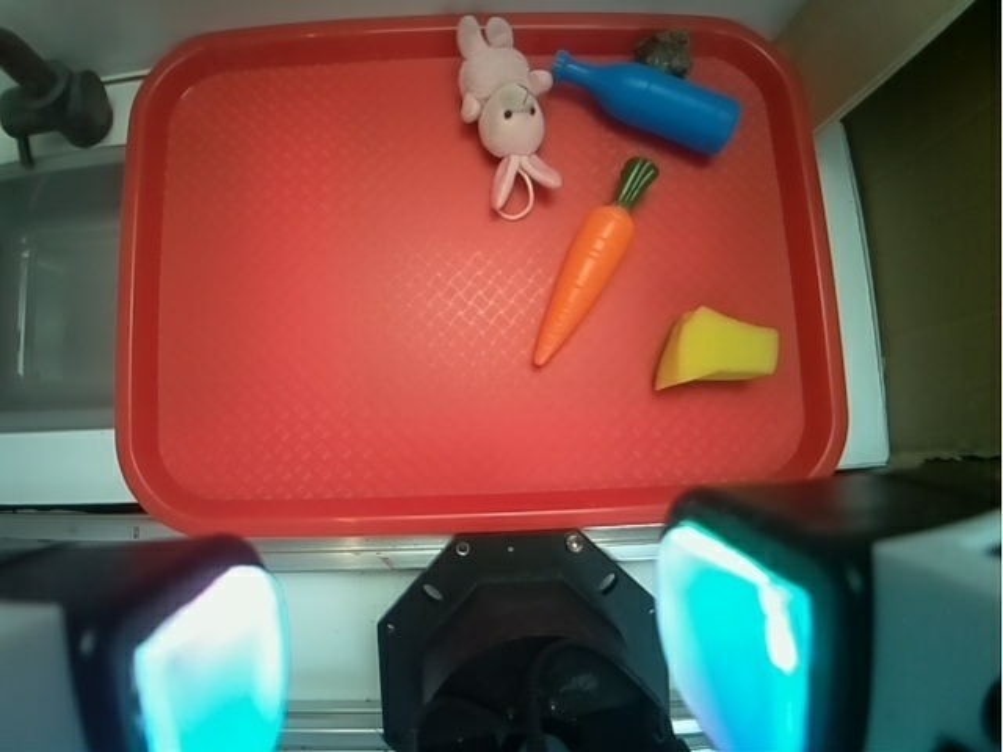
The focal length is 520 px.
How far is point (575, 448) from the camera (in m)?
0.283
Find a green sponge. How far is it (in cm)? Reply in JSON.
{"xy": [715, 348], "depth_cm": 25.6}
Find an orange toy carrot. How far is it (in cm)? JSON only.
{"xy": [588, 279], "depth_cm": 26.7}
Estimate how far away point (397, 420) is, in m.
0.281
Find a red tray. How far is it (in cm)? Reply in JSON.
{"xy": [314, 509], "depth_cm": 27.1}
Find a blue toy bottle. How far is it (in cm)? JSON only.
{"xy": [659, 102], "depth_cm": 26.8}
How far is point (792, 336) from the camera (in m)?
0.290
